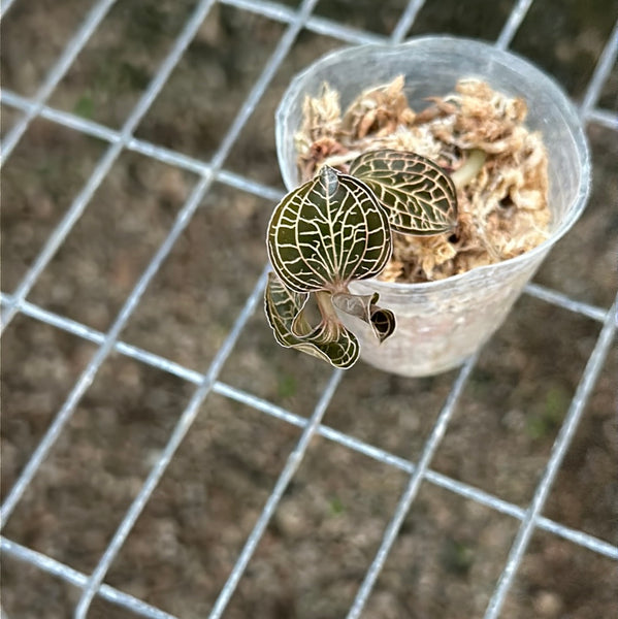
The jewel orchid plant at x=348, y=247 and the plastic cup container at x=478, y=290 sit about 5 cm from each other.
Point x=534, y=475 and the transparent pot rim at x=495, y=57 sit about 12 cm from each other.
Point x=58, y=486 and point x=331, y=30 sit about 18 cm from each other.
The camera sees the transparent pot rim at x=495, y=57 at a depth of 30 cm.
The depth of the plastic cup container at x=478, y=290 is 28 cm.
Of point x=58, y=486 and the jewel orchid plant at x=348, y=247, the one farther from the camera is point x=58, y=486.
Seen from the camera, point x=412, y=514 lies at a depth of 34 cm.
